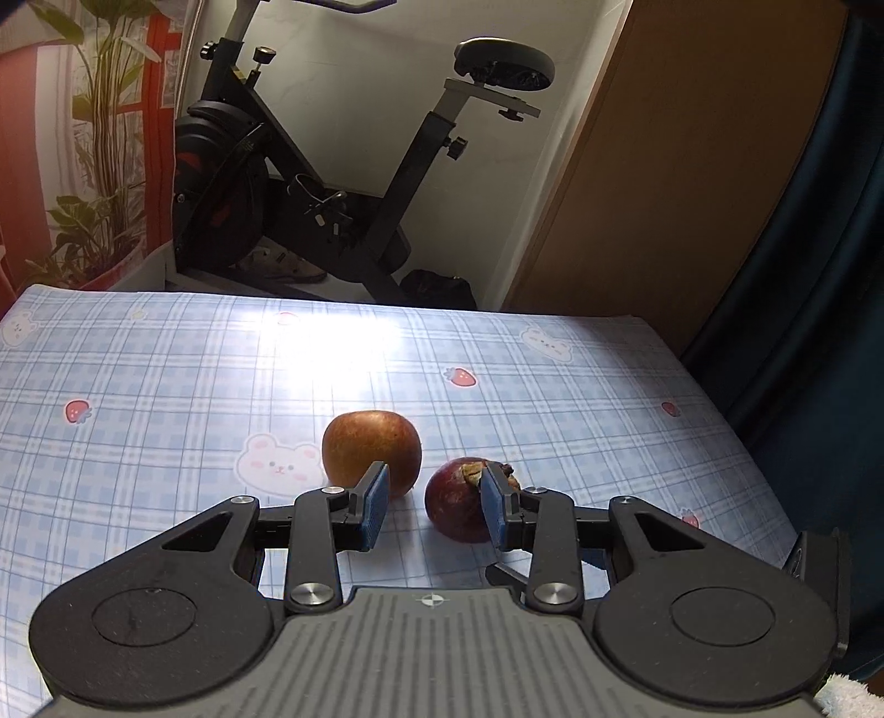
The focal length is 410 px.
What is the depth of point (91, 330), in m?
0.304
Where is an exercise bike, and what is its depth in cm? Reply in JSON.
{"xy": [310, 183], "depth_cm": 75.2}
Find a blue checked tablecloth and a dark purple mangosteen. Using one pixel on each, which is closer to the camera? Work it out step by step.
Blue checked tablecloth: at (166, 387), depth ≈ 29.3 cm
Dark purple mangosteen: at (456, 506), depth ≈ 24.3 cm
Compare the depths: 24.3 < 29.3
Closer: dark purple mangosteen
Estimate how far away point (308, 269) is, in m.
1.216
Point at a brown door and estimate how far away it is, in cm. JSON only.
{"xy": [691, 166], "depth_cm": 42.9}
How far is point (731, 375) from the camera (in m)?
0.543
